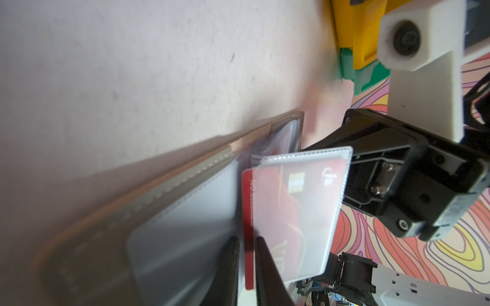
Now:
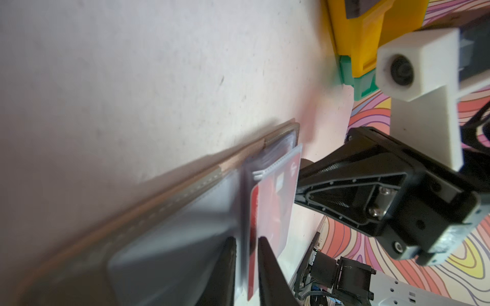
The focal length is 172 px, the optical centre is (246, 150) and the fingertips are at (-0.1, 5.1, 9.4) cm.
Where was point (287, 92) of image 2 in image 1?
[292, 79]
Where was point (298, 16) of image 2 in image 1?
[304, 2]
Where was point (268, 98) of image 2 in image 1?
[275, 82]
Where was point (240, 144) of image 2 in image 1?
[248, 128]
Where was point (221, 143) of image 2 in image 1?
[231, 124]
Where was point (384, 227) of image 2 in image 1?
[386, 206]
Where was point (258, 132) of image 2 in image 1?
[265, 117]
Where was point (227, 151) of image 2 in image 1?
[236, 133]
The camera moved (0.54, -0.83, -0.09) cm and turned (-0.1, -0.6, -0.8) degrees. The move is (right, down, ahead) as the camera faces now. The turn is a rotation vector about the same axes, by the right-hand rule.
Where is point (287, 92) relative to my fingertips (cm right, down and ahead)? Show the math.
Same point in image 1: (292, 79)
Lens distortion: small
Corrected for the turn = (292, 79) rotated by (0.1, 0.6, 0.8) degrees = (295, 79)
Disparity in y = 79 − 92 = -13 px
Pixels from centre = 79 − 150 = -71 px
Depth = (focal length × move down − pixels from centre × move ahead) ÷ disparity = (172 × (-0.83) − (-71) × (-0.09)) ÷ (-13) = (-142.76 − 6.39) ÷ (-13) = -149.15 ÷ (-13) = 11.5 cm
Right of the camera ≈ 2.8 cm
Down from the camera ≈ -3.7 cm
From the fingertips = (right, down, depth) − fingertips = (2.8, -3.7, 11.5) − (-0.1, 5.1, 9.4) = (2.9, -8.8, 2.1) cm
If I closed now, would that point be between the fingertips? no
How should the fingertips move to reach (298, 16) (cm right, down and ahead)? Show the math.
Same point in image 1: (304, 2)
Lens distortion: small
Corrected for the turn = (304, 2) rotated by (0.1, 0.6, 0.8) degrees = (308, 2)
Disparity in y = 2 − 16 = -14 px
Pixels from centre = 2 − 150 = -148 px
Depth = (focal length × move down − pixels from centre × move ahead) ÷ disparity = (172 × (-0.83) − (-148) × (-0.09)) ÷ (-14) = (-142.76 − 13.32) ÷ (-14) = -156.08 ÷ (-14) = 11.1 cm
Right of the camera ≈ 3.4 cm
Down from the camera ≈ -8.1 cm
From the fingertips = (right, down, depth) − fingertips = (3.4, -8.1, 11.1) − (-0.1, 5.1, 9.4) = (3.5, -13.2, 1.7) cm
If I closed now, would that point be between the fingertips? no
